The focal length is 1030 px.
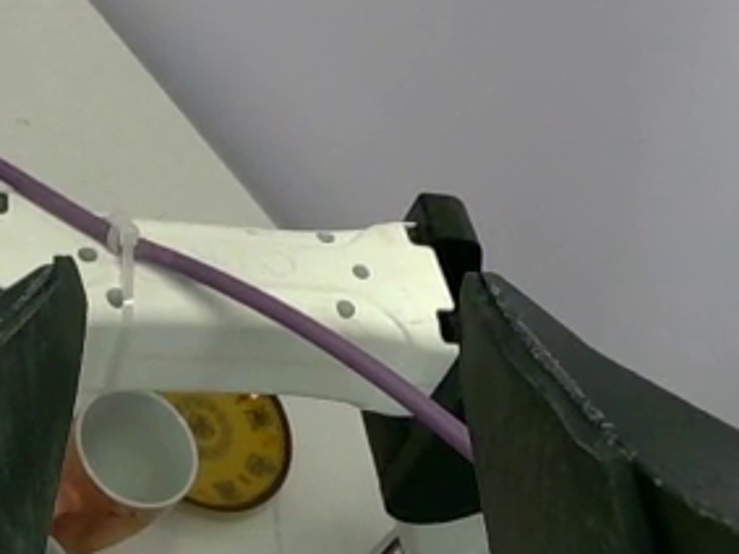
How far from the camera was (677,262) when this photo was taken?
0.877 meters

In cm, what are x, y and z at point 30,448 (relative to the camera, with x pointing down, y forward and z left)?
(2.1, 12.4, 4.1)

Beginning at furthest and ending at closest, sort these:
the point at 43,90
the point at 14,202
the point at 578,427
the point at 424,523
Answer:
1. the point at 43,90
2. the point at 424,523
3. the point at 14,202
4. the point at 578,427

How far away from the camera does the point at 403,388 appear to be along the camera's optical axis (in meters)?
0.366

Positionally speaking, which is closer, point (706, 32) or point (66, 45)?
point (706, 32)

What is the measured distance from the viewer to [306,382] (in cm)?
39.6

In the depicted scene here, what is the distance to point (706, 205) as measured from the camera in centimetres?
84.8

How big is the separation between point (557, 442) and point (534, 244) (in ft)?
2.794

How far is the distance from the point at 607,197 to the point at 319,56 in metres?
0.308

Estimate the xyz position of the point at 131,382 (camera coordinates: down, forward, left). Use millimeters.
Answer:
(38, 370, 86)

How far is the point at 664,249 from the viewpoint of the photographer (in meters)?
0.878

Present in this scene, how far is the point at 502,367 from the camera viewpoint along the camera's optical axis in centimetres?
12.3

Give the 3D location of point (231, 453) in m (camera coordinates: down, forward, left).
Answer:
(0.135, 0.803, 0.108)

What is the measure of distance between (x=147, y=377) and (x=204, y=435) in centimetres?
43.8

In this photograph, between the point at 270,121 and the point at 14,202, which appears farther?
the point at 270,121

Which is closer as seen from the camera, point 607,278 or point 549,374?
point 549,374

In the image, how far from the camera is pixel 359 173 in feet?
3.296

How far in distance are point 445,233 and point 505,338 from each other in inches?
11.86

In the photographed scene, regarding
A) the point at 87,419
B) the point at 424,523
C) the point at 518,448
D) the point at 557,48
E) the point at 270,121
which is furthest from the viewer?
the point at 270,121

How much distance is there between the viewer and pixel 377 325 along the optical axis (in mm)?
383

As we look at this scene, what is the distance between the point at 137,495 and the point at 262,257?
326mm

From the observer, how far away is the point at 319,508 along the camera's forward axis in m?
0.832

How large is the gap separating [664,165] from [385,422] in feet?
1.639
